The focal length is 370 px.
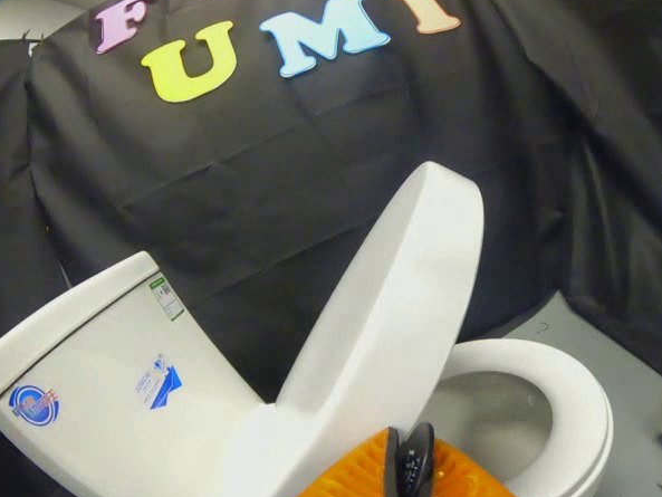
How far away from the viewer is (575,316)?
2.814 feet

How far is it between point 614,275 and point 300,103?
1051mm

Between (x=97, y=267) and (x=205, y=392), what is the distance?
0.839 metres

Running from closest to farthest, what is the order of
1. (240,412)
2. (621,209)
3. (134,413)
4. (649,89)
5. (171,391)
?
(134,413), (171,391), (240,412), (649,89), (621,209)

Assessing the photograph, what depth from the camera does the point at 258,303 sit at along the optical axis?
1.017 m

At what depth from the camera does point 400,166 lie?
3.206 feet

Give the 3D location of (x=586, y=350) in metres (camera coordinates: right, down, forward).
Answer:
(0.595, 0.270, 0.677)

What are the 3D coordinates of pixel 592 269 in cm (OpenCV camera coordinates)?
(75.3, 5.5, 87.0)

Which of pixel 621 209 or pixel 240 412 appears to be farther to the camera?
pixel 621 209

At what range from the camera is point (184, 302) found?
100.8 cm

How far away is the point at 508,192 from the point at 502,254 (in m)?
0.217

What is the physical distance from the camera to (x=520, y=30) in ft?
2.657

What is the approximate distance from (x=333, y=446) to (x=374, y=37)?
1184 millimetres

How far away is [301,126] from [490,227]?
0.638 m

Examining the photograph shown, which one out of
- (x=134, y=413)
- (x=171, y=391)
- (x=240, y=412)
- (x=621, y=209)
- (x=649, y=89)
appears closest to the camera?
(x=134, y=413)

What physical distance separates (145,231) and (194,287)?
24.2 cm

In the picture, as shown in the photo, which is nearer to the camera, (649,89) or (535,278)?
(649,89)

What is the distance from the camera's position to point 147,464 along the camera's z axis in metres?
0.238

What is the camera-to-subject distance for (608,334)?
0.724 m

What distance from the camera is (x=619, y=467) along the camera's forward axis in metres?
0.357

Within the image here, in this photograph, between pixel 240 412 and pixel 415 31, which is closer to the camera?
pixel 240 412

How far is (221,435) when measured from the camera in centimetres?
34.2

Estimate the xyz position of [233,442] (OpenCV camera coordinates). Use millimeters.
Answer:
(-121, 238, 345)
